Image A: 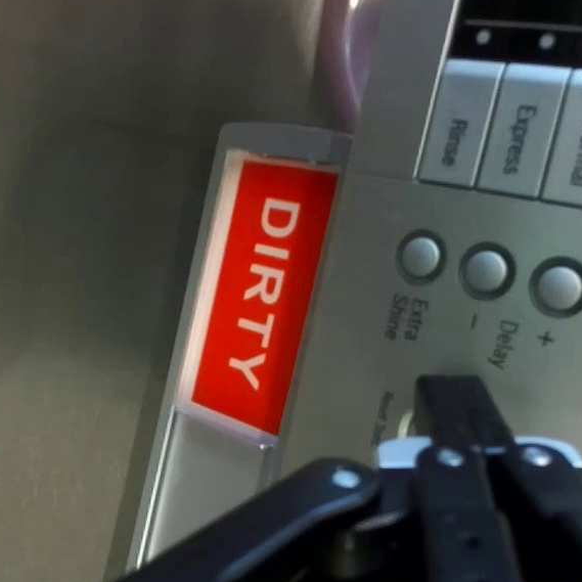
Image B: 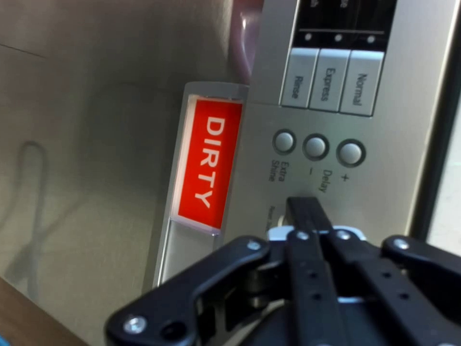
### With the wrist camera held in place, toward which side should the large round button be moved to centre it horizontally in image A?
Left.

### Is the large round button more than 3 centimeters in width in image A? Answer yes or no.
No.

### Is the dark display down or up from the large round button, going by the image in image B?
Up.

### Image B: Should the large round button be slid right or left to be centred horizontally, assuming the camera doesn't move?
Left.

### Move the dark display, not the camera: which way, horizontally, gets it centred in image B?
Left.

